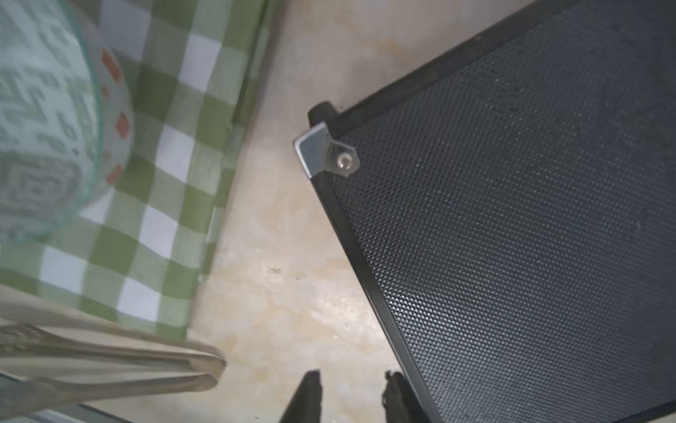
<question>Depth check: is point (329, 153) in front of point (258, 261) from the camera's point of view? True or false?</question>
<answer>true</answer>
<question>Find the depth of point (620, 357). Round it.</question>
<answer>around 12 centimeters</answer>
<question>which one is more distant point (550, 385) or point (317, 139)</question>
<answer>point (550, 385)</answer>
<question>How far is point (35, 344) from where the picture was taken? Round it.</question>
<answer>around 19 centimeters</answer>
